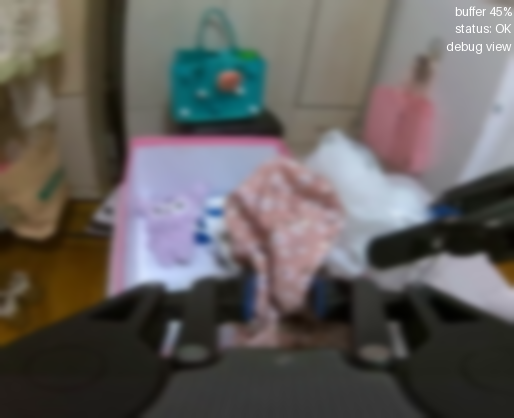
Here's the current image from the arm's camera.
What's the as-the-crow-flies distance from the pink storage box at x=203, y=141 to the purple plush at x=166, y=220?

11.3 cm

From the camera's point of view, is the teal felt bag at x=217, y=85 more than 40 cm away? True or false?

True

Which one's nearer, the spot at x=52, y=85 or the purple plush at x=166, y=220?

The purple plush at x=166, y=220

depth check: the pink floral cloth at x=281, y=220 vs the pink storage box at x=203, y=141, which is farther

The pink storage box

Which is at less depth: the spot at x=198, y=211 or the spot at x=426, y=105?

The spot at x=198, y=211

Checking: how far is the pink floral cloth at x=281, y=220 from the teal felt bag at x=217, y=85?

83.6 cm

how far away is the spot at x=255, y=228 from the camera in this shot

14.2 cm

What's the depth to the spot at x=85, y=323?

6.6 cm

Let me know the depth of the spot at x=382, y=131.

112.1 cm

